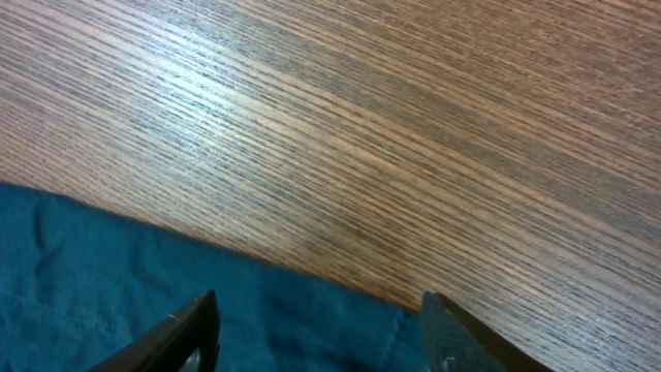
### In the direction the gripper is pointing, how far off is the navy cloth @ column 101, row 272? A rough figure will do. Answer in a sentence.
Looking down the gripper's axis, the fingertips are behind the navy cloth @ column 101, row 272 by 3 cm.

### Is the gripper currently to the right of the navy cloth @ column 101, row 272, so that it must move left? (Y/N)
Y

